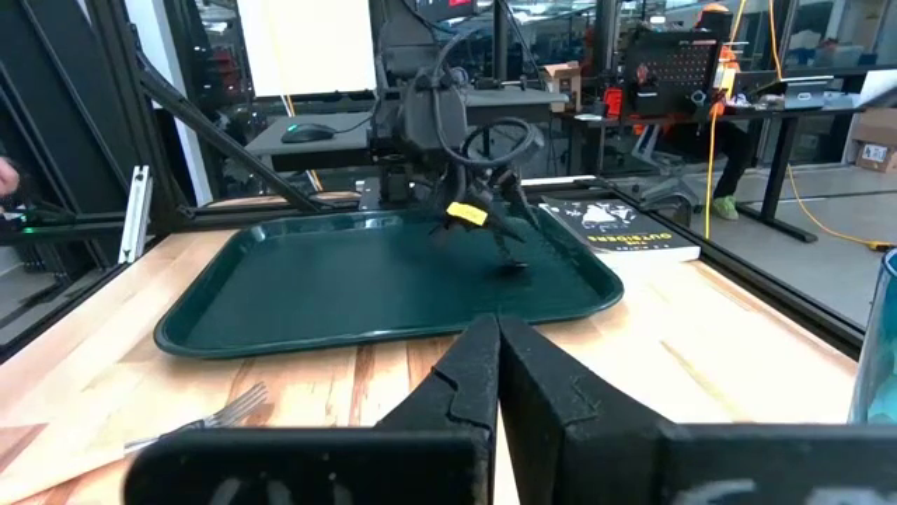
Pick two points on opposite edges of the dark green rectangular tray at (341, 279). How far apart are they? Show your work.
True size ≈ 44.3 cm
Opposite edges: (181, 296), (591, 253)
Size in pixels = √((591 − 181)² + (296 − 253)²) = 412 px
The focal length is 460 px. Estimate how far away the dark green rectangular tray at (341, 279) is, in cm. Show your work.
Depth = focal length × true size ÷ size in pixels = 460 × 44.3 ÷ 412 = 49.5 cm
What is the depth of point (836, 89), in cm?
264.0
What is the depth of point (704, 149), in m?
2.78
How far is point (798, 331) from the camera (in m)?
0.41
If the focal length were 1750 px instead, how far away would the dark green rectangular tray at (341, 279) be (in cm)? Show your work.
Depth = focal length × true size ÷ size in pixels = 1750 × 44.3 ÷ 412 = 188.2 cm
